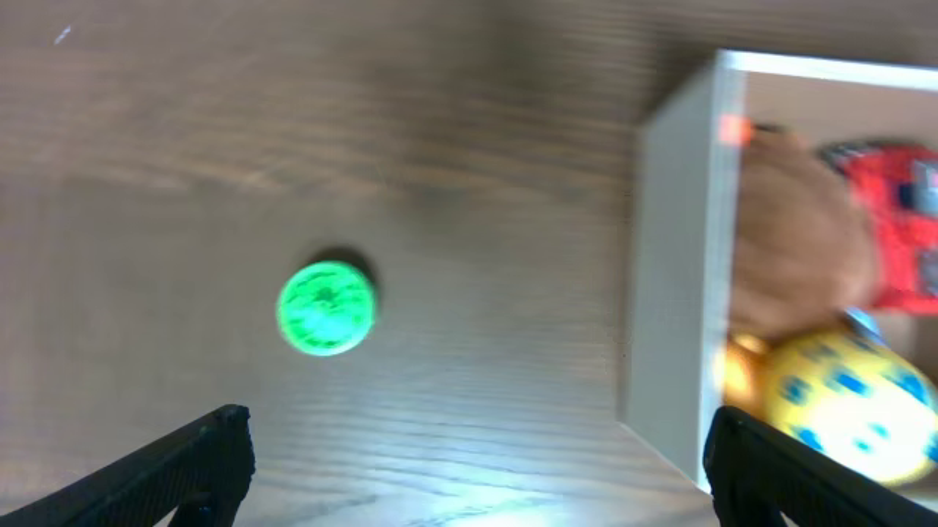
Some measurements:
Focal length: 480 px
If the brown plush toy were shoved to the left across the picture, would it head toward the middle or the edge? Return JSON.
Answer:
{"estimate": "the middle"}
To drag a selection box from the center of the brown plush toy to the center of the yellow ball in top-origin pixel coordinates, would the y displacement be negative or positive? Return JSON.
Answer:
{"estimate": "positive"}
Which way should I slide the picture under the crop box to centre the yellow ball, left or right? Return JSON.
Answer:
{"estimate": "left"}
